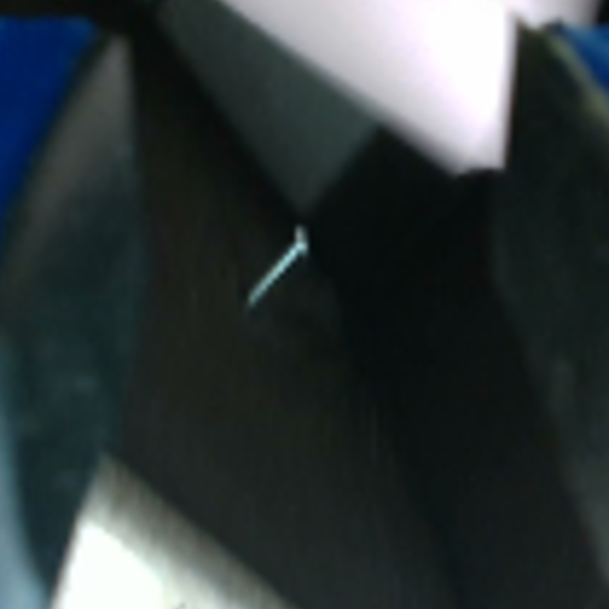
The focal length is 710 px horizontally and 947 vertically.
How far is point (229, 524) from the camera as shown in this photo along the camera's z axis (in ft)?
0.525

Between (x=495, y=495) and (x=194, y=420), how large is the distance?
0.440ft

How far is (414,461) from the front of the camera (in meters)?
0.283

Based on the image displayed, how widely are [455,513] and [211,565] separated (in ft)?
0.460

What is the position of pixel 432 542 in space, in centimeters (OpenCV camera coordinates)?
(4.6, 6.5, 26.1)

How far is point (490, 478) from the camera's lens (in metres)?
0.261

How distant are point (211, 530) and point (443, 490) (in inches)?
5.51

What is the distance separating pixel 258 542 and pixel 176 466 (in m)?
0.026

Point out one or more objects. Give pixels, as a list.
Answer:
- pale pink recepticle [362,26]

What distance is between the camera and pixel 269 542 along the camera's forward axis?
171 millimetres

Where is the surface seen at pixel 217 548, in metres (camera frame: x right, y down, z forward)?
(-0.018, 0.039, 0.152)

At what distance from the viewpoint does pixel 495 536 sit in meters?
0.254

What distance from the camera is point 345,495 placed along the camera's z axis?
8.63 inches

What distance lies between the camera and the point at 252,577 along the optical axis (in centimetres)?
15.8

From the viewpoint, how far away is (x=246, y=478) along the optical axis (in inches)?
6.92
